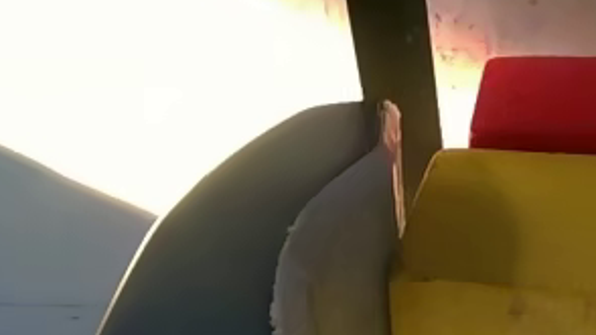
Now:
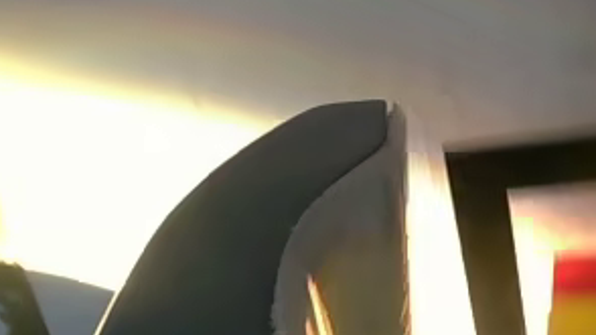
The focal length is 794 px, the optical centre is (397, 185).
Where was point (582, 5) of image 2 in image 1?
out of view
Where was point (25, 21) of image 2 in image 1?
out of view
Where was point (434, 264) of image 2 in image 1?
[318, 71]
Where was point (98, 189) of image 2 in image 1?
out of view
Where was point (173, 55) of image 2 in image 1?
out of view
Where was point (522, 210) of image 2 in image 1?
out of view
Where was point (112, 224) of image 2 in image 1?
out of view
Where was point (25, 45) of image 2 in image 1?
out of view
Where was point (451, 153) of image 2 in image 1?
out of view
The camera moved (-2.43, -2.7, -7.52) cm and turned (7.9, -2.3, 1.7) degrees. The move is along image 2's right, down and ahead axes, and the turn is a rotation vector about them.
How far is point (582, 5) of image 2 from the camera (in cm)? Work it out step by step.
Same point in image 1: out of view, so can't triangulate
Estimated depth ≈ 22.7 cm
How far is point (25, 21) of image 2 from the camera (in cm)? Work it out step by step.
Same point in image 1: out of view, so can't triangulate
Estimated depth ≈ 26.5 cm
